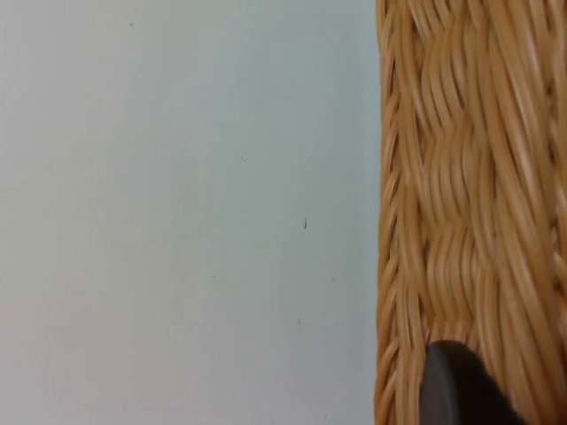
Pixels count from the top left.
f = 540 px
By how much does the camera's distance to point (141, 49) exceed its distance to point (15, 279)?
5.1 cm
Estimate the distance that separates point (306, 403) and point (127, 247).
13.2 cm
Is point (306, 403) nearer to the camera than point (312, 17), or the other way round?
point (306, 403)
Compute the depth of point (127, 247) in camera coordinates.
27.5 cm
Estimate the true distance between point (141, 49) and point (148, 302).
13.7 cm
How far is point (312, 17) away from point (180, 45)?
10.1 cm
